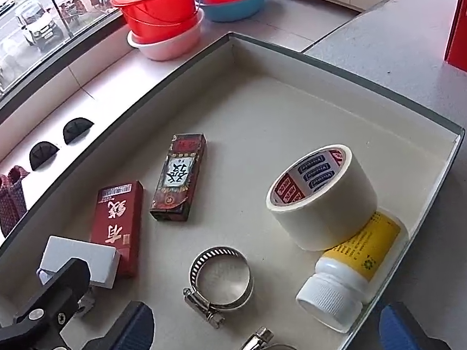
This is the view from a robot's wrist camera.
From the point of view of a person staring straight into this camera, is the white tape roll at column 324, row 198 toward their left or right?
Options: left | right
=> left
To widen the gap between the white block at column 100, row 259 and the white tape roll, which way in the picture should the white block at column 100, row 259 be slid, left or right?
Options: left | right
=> left
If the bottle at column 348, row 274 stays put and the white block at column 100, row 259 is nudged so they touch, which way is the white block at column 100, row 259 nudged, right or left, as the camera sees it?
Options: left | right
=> right
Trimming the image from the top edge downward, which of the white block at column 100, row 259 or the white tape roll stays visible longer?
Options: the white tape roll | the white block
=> the white block
